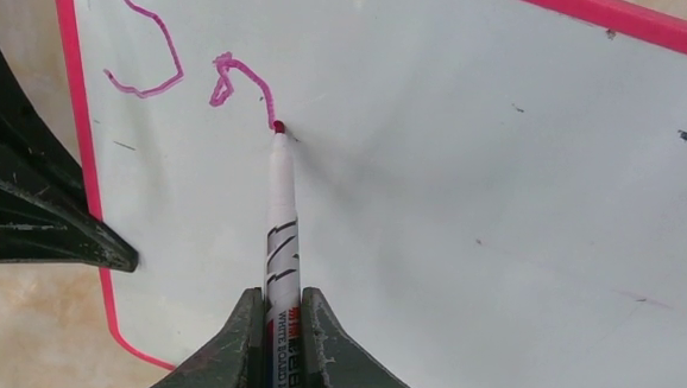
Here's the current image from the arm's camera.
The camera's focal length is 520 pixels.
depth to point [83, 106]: 18.3 centimeters
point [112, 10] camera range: 15.4 centimeters
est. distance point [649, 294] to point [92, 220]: 22.6 centimeters
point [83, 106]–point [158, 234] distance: 6.7 centimeters
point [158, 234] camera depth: 22.6 centimeters
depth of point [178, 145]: 18.6 centimeters
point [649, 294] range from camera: 18.4 centimeters
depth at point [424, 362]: 24.0 centimeters
